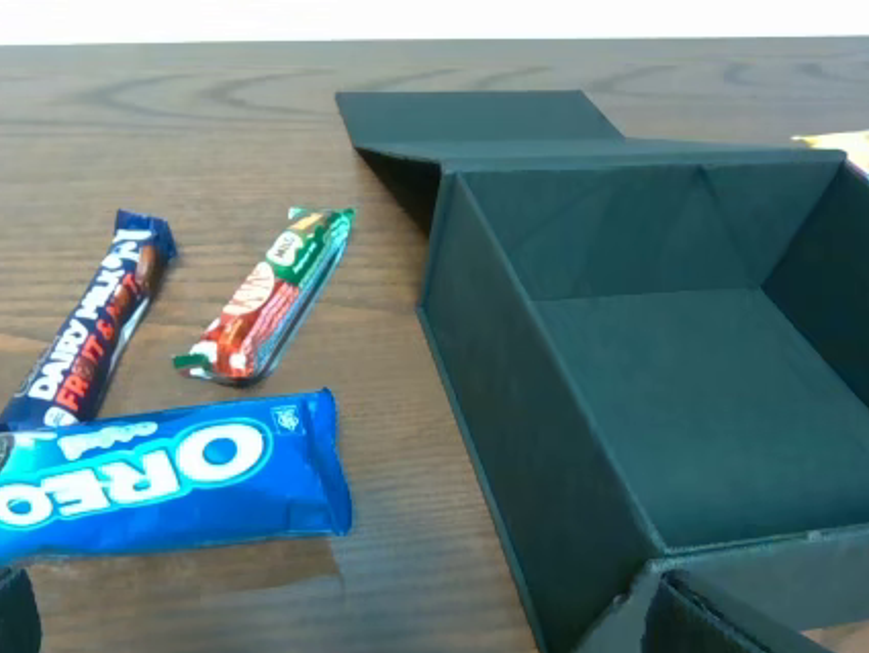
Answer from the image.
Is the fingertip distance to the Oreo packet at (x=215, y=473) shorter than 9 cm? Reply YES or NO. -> NO.
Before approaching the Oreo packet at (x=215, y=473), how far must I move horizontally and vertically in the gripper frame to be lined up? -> 4.0 cm left, 5.6 cm down.
